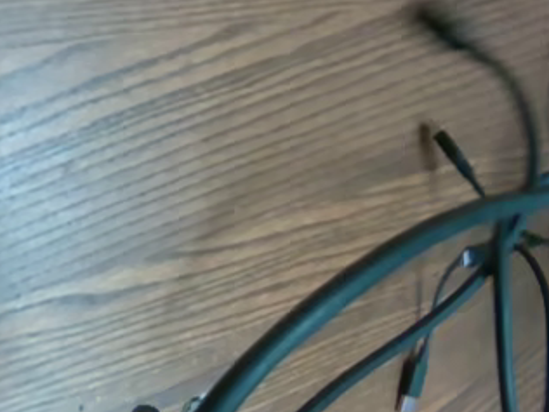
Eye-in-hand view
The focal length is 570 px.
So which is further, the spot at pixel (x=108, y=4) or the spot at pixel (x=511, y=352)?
spot at pixel (x=511, y=352)
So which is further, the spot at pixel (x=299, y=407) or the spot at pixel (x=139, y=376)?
spot at pixel (x=299, y=407)
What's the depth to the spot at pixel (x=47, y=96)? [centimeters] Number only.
28
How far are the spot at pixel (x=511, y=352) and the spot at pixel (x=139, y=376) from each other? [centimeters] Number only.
32
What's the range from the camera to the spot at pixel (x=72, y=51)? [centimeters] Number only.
29
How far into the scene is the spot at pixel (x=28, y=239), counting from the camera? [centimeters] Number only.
27
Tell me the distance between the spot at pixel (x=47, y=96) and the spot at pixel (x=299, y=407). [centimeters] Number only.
24
